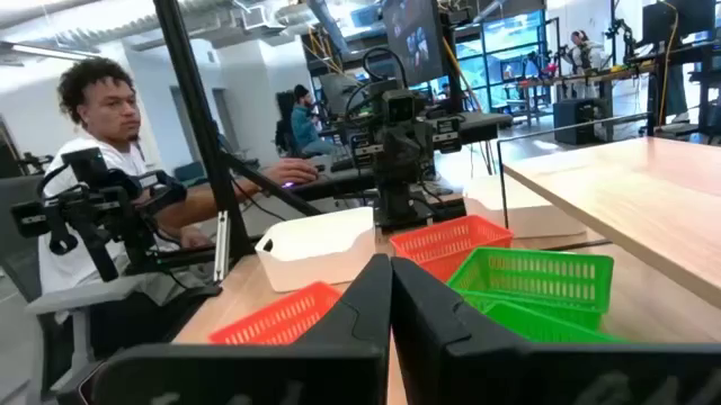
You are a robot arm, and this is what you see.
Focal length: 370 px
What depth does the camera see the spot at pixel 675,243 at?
approximately 0.22 m

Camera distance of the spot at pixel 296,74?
approximately 4.59 m

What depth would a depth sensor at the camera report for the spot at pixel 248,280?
approximately 0.67 m

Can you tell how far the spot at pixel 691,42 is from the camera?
approximately 3.45 m

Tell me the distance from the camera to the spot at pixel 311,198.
approximately 1.07 m

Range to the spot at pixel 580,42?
approximately 4.04 m

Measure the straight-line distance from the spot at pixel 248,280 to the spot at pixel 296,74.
approximately 4.35 m

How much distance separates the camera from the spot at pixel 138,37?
approximately 4.12 m

